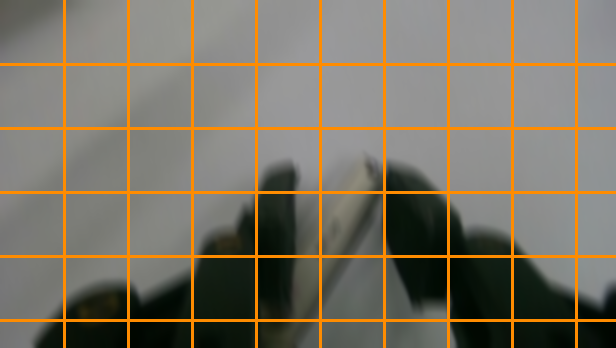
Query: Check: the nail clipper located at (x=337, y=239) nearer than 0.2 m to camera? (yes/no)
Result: yes
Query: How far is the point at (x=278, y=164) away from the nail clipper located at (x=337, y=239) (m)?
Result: 0.039
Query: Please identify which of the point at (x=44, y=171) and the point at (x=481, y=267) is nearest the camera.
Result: point at (x=481, y=267)
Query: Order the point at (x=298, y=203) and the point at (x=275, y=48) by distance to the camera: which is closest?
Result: point at (x=298, y=203)
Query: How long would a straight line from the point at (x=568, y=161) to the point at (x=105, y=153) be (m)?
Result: 0.186
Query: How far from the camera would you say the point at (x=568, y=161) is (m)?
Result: 0.130
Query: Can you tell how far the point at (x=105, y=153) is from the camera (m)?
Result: 0.120
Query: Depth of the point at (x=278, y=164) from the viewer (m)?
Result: 0.122
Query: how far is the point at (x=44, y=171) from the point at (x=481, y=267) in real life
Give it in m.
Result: 0.143
